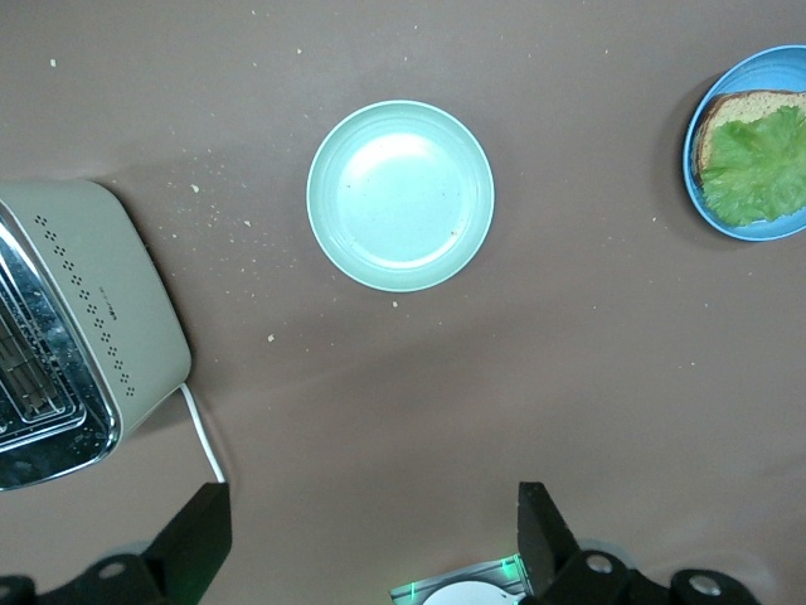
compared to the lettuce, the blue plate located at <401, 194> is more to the left in this shot.
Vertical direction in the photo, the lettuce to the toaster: down.
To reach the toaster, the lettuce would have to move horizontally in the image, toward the left.
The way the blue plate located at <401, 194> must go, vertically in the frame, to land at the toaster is down.
